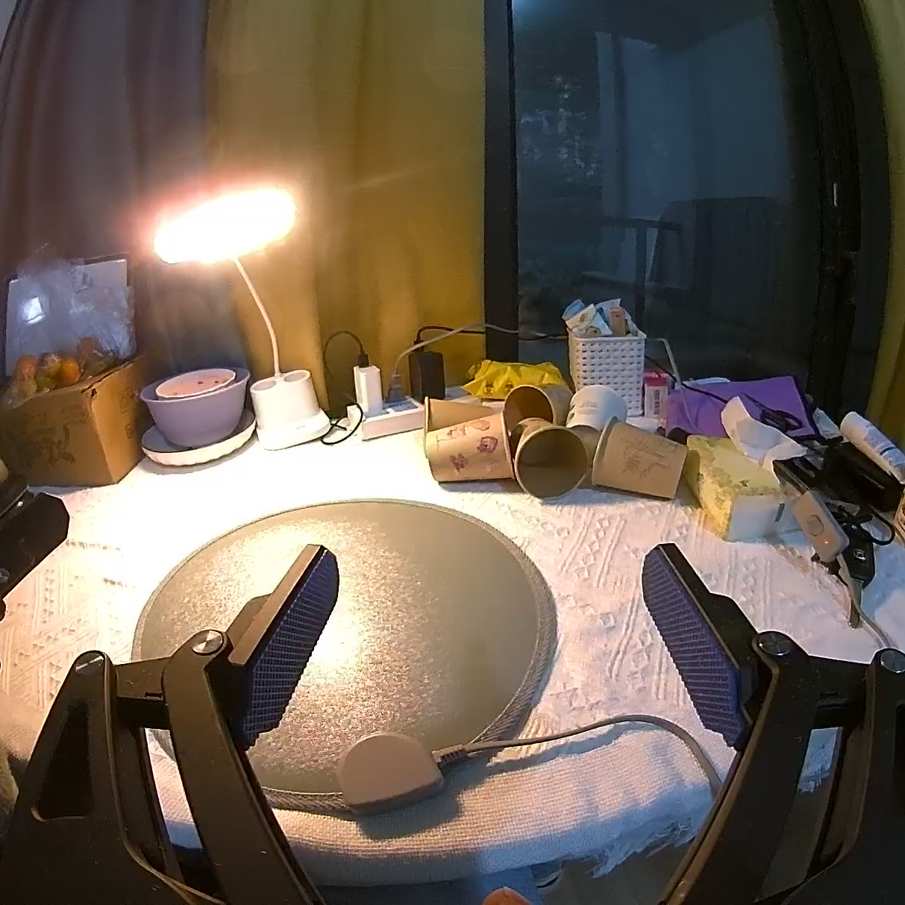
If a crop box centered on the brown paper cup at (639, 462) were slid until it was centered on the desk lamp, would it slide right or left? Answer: left
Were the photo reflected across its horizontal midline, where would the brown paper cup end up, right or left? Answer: right
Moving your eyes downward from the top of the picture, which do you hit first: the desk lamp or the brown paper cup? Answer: the desk lamp
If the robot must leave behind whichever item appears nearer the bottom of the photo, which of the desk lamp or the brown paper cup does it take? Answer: the desk lamp
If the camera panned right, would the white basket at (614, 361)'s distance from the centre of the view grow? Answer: no
